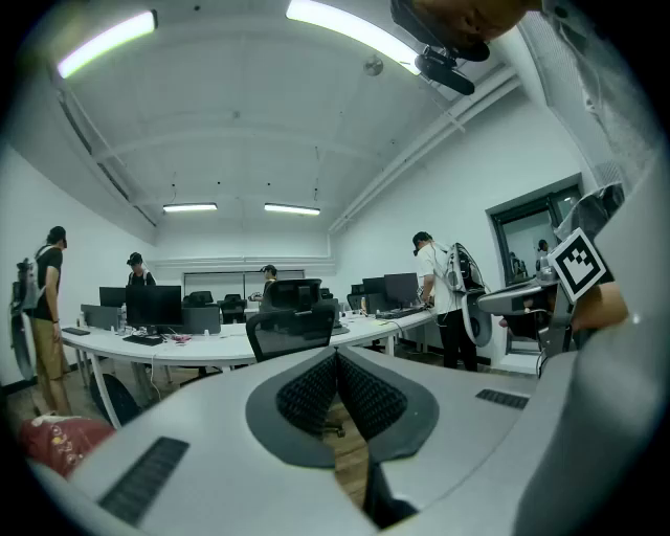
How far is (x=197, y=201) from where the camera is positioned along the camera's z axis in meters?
3.005

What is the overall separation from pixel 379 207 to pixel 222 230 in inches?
157.68

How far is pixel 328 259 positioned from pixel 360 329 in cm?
358.5

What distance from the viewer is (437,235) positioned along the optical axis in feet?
6.591

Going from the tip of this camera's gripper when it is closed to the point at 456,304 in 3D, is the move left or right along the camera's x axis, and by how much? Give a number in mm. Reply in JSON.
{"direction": "right", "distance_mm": 1024}

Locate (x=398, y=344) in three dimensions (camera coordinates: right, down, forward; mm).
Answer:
(1157, 1367, 2581)

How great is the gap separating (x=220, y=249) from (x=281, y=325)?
4.107 meters

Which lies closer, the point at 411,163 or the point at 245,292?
the point at 411,163

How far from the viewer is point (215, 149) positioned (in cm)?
191.8

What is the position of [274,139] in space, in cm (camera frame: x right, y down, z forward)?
(-93.0, -203.7, 198.4)

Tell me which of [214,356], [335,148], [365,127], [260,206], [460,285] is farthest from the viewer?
[260,206]

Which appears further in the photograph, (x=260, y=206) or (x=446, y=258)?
(x=260, y=206)

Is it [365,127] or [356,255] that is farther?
[356,255]

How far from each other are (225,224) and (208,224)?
47.5 centimetres

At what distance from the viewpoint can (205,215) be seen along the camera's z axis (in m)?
3.495

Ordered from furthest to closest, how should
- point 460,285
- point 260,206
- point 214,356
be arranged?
point 260,206 > point 460,285 > point 214,356

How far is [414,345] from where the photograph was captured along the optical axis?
2.376 meters

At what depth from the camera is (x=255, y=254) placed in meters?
4.022

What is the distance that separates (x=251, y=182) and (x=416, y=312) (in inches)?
150.53

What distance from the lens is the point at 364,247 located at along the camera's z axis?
11.766 ft

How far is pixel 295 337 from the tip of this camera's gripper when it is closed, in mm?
771

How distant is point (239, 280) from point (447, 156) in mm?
5171

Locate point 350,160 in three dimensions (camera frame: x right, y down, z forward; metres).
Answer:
(0.311, -2.112, 2.708)

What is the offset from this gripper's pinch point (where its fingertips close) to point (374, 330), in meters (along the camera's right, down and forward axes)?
(0.308, 0.428, 1.071)

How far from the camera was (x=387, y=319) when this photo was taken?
146.9 cm

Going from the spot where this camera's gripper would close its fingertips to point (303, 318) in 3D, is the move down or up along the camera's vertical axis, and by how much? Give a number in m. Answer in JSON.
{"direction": "down", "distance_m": 0.202}

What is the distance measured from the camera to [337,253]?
478.2cm
